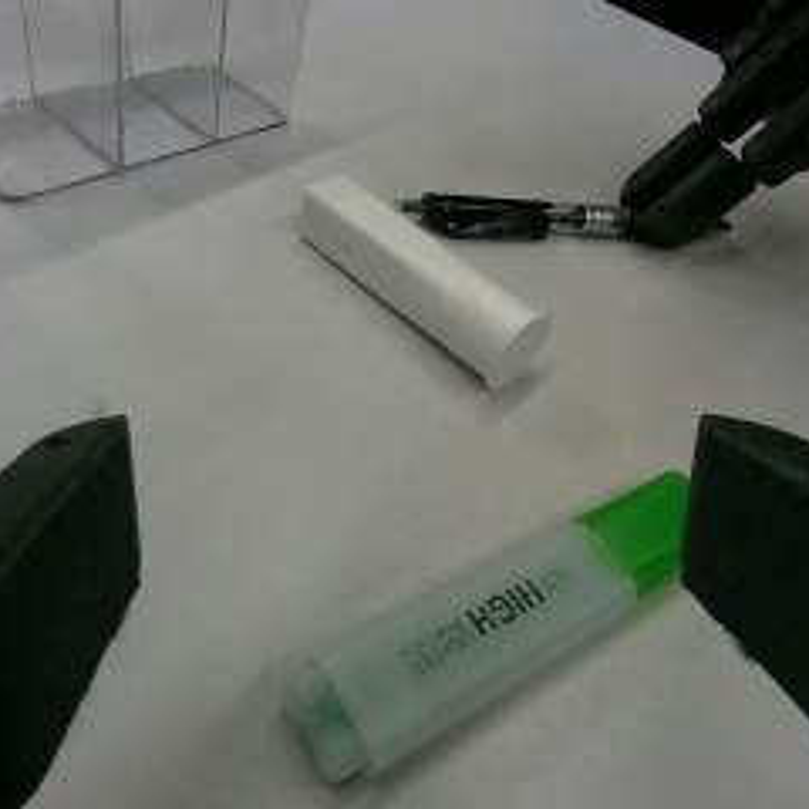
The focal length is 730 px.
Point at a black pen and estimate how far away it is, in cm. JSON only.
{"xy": [460, 217], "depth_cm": 26.6}
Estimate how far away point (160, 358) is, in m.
0.203
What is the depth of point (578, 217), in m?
0.283
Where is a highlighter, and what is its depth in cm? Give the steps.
Location: (385, 682)
Edge pixels: (472, 570), (525, 676)
Size in pixels = √((525 - 472)² + (676 - 570)²) = 119 px
Actual size ≈ 2.4 cm
Depth = focal length × actual size / size in pixels = 730 × 2.4 / 119 = 14.7 cm
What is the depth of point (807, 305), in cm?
29.2
